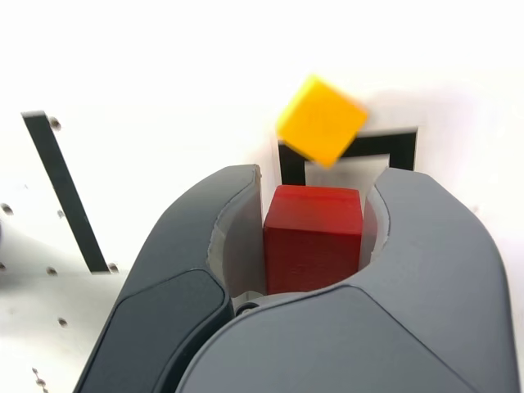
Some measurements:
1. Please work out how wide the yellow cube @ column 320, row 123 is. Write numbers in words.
Forty-three millimetres.
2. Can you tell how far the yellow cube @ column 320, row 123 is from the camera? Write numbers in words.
One hundred eighty-six millimetres.
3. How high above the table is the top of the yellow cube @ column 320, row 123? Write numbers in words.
Forty millimetres.
